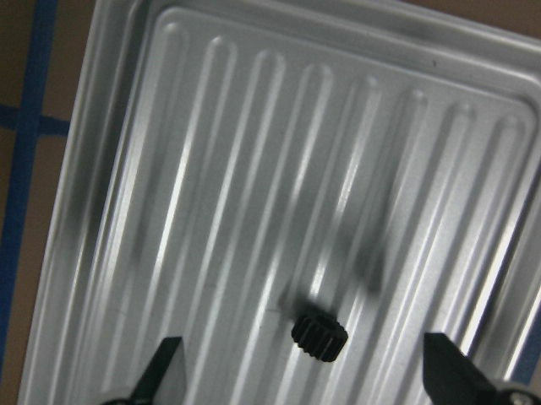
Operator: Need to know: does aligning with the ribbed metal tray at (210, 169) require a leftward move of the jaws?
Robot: Yes.
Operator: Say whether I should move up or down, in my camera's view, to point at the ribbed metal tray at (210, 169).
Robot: up
